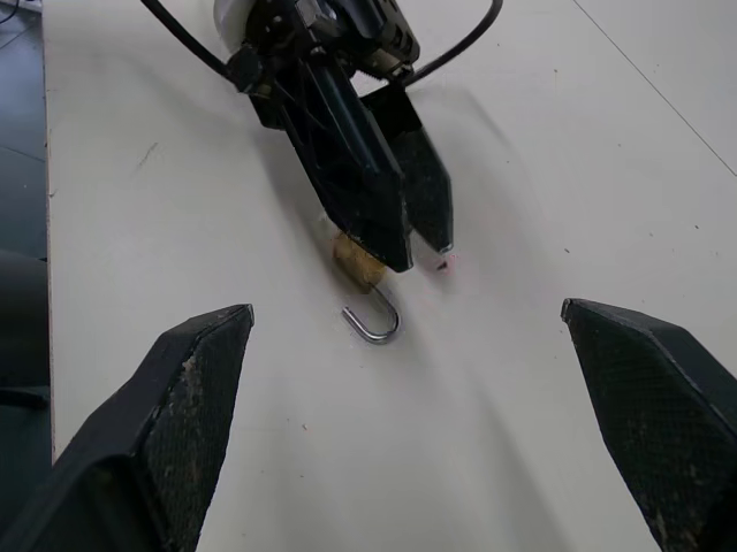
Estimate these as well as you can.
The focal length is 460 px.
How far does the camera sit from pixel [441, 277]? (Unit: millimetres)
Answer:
209 millimetres
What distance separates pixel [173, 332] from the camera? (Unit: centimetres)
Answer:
7.9 centimetres
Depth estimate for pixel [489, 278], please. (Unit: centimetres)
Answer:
21.2 centimetres
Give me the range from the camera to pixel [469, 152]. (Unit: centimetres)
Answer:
24.8 centimetres
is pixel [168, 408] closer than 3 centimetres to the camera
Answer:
Nope
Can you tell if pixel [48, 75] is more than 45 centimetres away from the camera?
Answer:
Nope
